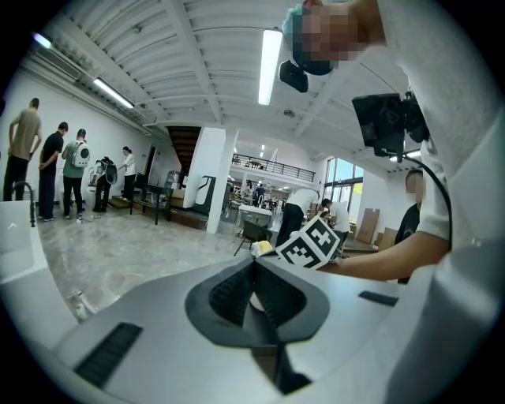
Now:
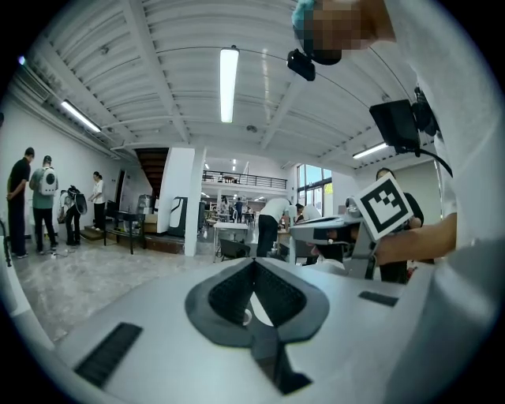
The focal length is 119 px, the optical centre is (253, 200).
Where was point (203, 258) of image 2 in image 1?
[223, 237]
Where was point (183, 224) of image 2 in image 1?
[208, 202]
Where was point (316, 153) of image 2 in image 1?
[351, 148]
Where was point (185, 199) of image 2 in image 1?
[213, 178]
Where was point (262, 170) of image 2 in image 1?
[291, 159]
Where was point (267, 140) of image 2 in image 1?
[302, 128]
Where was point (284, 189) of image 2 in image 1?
[311, 182]
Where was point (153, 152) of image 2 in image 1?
[185, 131]
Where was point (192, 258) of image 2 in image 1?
[213, 235]
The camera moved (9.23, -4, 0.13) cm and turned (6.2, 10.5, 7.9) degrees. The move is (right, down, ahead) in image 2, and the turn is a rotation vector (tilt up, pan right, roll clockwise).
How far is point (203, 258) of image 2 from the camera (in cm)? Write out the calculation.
Same point in image 1: (223, 237)
Lens distortion: too large to triangulate
Estimated depth ~ 227.1 cm
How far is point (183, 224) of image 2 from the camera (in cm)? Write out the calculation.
Same point in image 1: (208, 202)
Lens distortion: too large to triangulate
Estimated depth ~ 263.7 cm
